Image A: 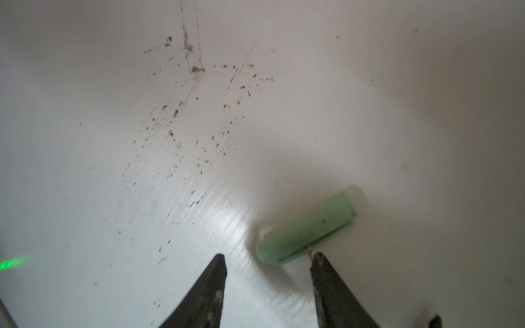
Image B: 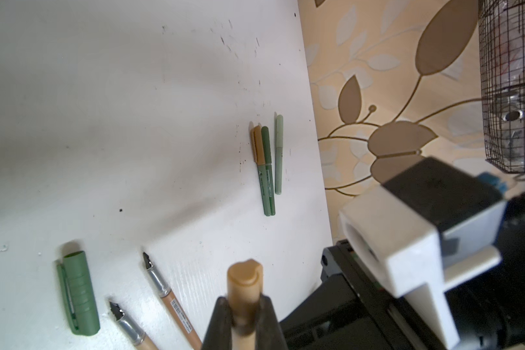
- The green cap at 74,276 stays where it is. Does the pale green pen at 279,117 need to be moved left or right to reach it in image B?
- left
